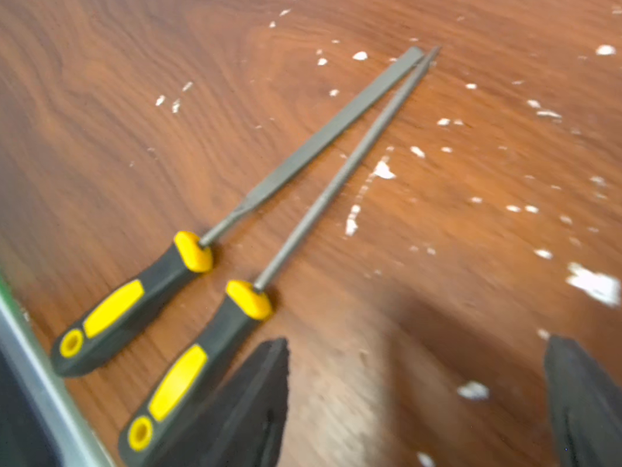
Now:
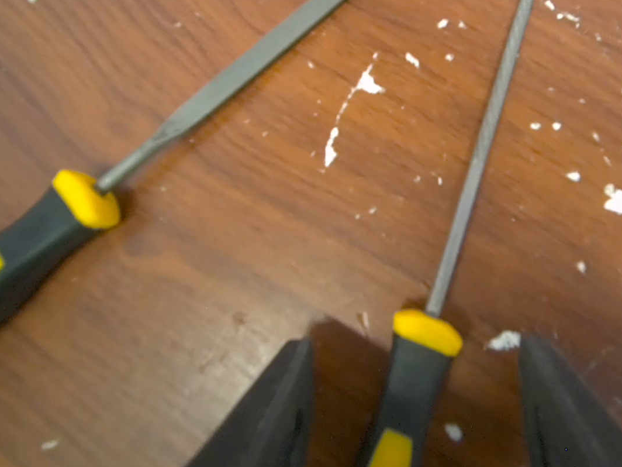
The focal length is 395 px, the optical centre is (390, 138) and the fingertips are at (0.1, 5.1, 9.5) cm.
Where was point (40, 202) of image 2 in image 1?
[166, 252]
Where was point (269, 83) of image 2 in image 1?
[314, 170]
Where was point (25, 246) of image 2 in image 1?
[156, 281]
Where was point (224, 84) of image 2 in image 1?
[284, 171]
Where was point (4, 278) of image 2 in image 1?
[144, 302]
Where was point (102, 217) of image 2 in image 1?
[200, 264]
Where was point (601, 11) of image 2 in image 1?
[579, 107]
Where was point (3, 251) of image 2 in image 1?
[144, 283]
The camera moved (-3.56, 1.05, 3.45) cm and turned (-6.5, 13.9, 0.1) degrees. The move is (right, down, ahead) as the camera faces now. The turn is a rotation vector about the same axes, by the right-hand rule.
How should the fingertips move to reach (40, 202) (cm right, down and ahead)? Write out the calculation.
Match in image 1: (166, 252)
Lens distortion: small, but non-square pixels can throw off triangulation
Depth ~ 10.0 cm
Right of the camera = (x - centre x) * depth / focal length = (40 - 390) * 10.0 / 395 = -8.9 cm
Down from the camera = (y - centre y) * depth / focal length = (202 - 138) * 10.0 / 395 = 1.6 cm
From the fingertips = (right, down, depth) - fingertips = (-8.9, 1.6, 10.0) - (0.1, 5.1, 9.5) = (-9.0, -3.5, 0.5) cm
Between the fingers? no
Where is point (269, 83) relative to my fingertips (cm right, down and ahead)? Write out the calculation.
Match in image 1: (314, 170)
Lens distortion: small
Corrected for the turn = (314, 170) rotated by (6.5, -13.9, -0.1) degrees = (208, 126)
Parallax in x = 208 - 269 = -61 px
Pixels from centre = 208 - 390 = -182 px
Depth = (focal length * move right - pixels from centre * move ahead) / parallax = (395 * (-3.56) - (-182) * 3.45) / (-61) = (-1406.2 - (-627.9)) / (-61) = -778.3 / (-61) = 12.8 cm
Right of the camera = (x - centre x) * depth / focal length = (269 - 390) * 12.8 / 395 = -3.9 cm
Down from the camera = (y - centre y) * depth / focal length = (83 - 138) * 12.8 / 395 = -1.8 cm
From the fingertips = (right, down, depth) - fingertips = (-3.9, -1.8, 12.8) - (0.1, 5.1, 9.5) = (-4.0, -6.9, 3.3) cm
Between the fingers? no
